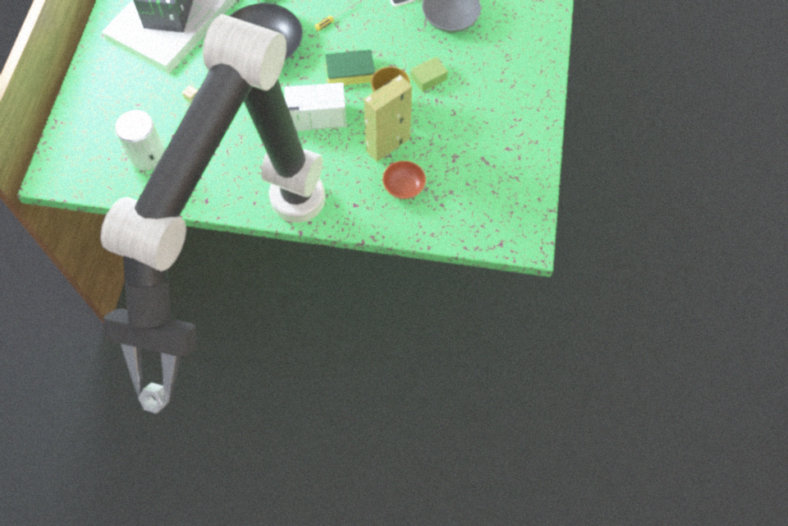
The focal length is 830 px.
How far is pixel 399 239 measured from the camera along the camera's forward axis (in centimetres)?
163.3

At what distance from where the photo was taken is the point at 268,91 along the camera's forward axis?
4.081ft

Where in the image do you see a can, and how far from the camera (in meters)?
(139, 139), 1.603 meters

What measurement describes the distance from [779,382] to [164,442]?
5.319 feet

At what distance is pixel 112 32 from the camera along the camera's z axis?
1.82 m

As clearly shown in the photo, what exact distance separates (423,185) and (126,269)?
2.133 feet

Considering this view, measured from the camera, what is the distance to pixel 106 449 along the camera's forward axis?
2.12m

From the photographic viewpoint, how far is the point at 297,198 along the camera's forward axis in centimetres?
160.5

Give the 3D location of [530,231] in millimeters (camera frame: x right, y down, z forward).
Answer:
(270, -62, 1643)

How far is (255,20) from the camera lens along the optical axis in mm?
1855

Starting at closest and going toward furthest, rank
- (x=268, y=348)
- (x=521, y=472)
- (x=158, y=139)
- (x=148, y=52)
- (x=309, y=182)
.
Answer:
1. (x=309, y=182)
2. (x=158, y=139)
3. (x=148, y=52)
4. (x=521, y=472)
5. (x=268, y=348)

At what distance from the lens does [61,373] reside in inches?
87.01

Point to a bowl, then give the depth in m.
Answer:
[404, 179], 1.689 m

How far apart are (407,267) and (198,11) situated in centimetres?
89.9

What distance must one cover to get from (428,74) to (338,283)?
0.76m

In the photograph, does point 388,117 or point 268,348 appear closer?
point 388,117

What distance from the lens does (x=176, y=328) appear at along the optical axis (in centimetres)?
125.1

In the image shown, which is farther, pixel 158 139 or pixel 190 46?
pixel 190 46

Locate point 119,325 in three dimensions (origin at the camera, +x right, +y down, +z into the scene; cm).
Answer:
(-41.7, 9.4, 126.4)
